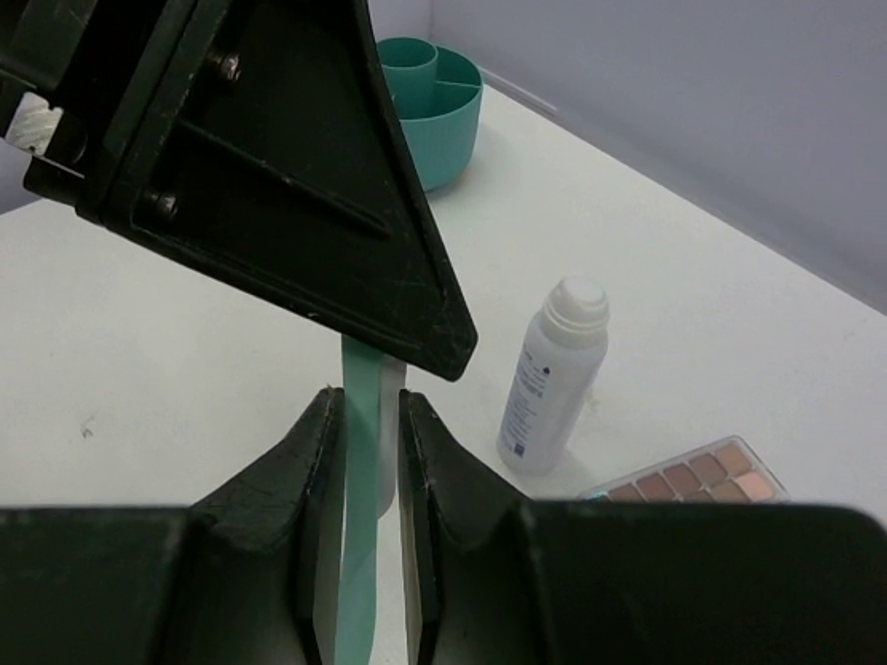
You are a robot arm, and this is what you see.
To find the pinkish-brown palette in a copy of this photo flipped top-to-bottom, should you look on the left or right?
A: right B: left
A
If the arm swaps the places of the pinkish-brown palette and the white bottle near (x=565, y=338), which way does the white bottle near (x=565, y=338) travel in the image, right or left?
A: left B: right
B
